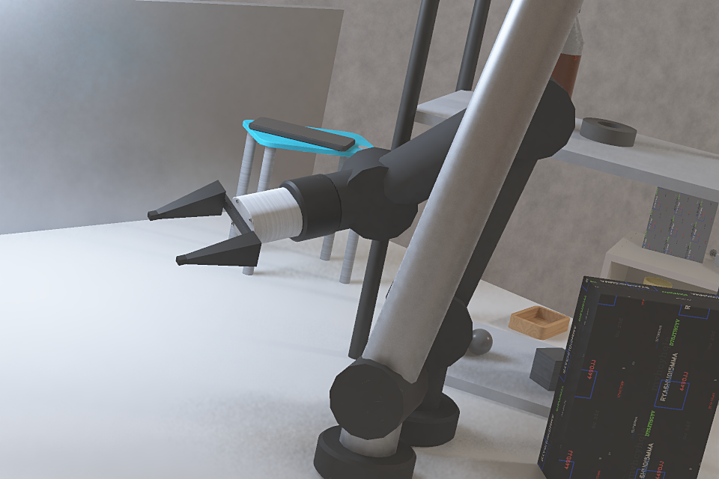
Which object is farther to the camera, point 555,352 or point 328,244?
point 328,244

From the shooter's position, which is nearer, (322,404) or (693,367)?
(693,367)

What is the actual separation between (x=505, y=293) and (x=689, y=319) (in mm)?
731

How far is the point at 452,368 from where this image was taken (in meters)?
1.953

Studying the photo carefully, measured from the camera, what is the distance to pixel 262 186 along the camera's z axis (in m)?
2.168

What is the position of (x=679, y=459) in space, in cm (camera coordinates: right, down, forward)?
(35.8, 24.6, 170.0)

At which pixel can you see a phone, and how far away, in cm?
[302,134], 219.4 cm

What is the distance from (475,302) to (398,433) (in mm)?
719

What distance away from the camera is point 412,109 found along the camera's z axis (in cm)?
186.6

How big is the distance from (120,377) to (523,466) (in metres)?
0.471

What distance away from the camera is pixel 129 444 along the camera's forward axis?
62.22 inches

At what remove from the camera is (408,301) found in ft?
5.027

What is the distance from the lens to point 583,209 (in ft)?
15.845

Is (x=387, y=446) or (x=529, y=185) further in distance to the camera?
(x=529, y=185)

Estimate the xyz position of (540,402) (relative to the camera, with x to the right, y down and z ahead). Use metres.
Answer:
(0.226, 0.203, 1.897)

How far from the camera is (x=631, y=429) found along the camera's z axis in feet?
5.509

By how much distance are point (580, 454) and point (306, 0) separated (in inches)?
107.72

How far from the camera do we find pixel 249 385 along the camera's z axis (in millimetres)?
1801
